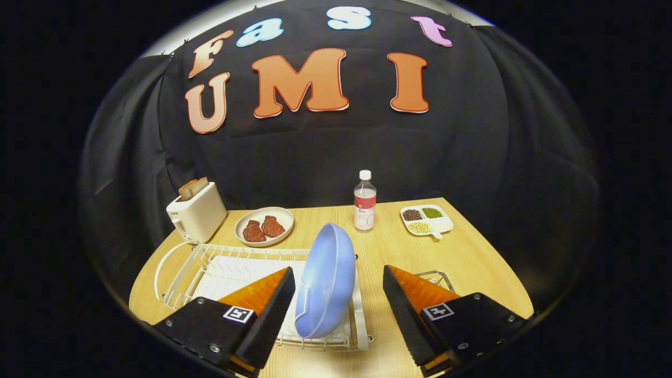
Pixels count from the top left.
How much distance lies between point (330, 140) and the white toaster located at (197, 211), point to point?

Estimated: 51 cm.

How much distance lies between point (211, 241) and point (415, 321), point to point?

Estimated: 59 cm.

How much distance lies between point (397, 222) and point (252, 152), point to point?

Estimated: 59 cm.

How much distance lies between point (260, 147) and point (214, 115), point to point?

Estimated: 28 cm.

